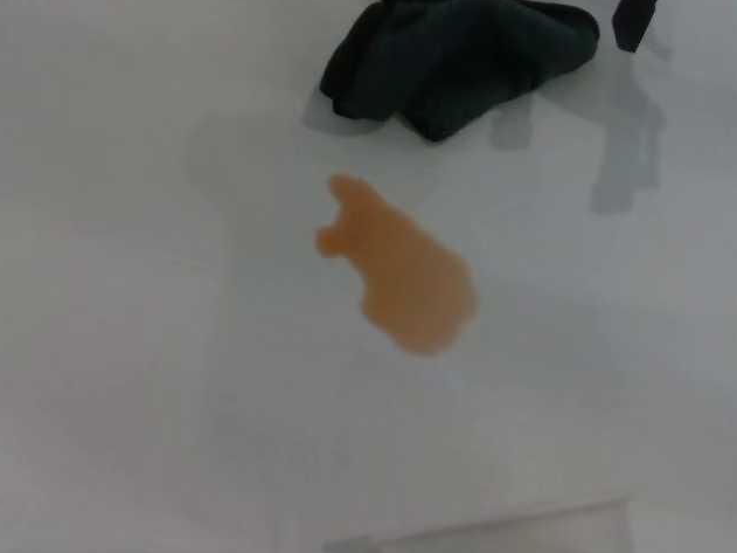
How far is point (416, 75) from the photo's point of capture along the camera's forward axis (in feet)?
0.973

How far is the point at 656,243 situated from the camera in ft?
1.009

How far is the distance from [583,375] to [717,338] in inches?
2.45

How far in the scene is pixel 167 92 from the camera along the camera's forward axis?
1.003ft

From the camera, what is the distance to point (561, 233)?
0.302 meters

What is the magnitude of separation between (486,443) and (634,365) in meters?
0.070

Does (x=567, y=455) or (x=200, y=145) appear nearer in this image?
(x=567, y=455)

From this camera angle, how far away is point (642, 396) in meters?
0.270

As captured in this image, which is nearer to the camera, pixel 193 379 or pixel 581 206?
pixel 193 379

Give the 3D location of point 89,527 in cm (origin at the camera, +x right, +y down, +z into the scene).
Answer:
(-8.5, 7.7, 21.8)

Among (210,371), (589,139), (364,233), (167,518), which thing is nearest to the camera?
(167,518)

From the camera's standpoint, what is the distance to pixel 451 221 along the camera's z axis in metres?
0.296

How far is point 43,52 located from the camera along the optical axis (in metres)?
0.306

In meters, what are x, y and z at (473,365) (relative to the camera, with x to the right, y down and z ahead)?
(0.039, 0.033, 0.265)

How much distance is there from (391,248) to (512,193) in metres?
0.063

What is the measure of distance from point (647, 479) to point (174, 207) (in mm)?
202

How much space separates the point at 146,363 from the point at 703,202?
0.812ft

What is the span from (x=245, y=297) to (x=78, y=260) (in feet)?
0.203

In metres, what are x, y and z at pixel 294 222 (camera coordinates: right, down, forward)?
(-0.029, -0.022, 0.284)

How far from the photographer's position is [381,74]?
28.6 centimetres

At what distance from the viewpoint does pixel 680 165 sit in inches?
13.08

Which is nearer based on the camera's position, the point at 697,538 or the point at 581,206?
the point at 697,538

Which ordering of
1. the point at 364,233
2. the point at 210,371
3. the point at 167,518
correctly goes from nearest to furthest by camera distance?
the point at 167,518 → the point at 210,371 → the point at 364,233
